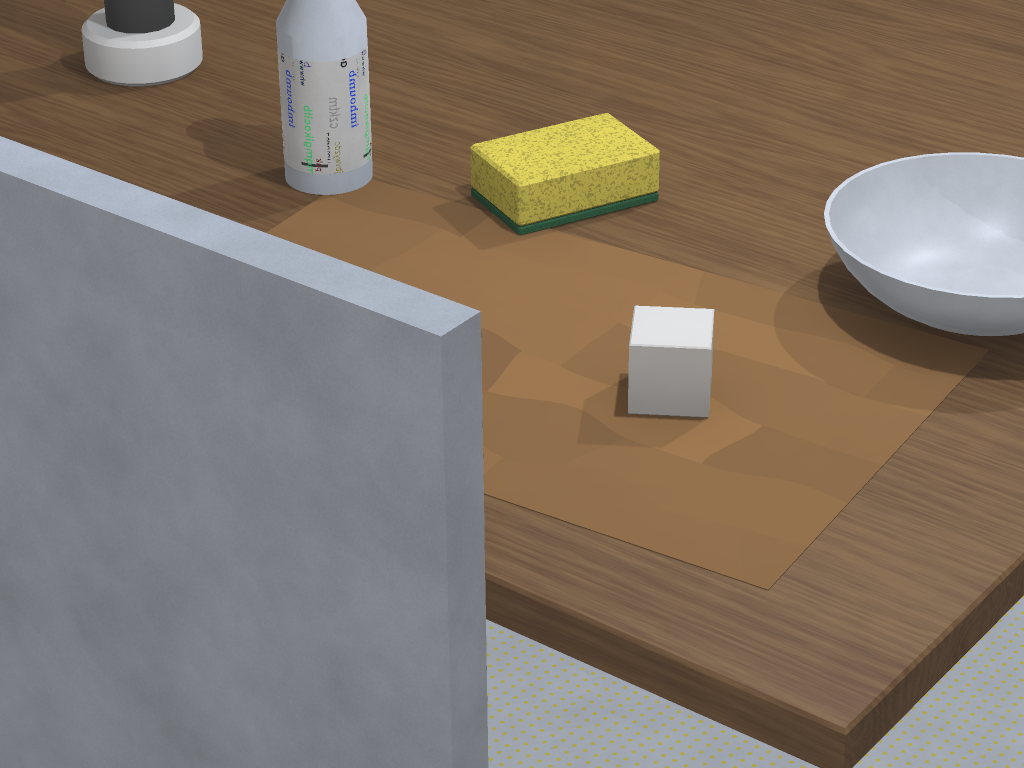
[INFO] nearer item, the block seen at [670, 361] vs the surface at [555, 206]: The block seen at [670, 361]
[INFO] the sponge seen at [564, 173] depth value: 1.6 m
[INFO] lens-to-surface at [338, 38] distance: 1.6 m
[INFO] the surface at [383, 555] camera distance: 0.8 m
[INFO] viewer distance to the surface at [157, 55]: 1.8 m
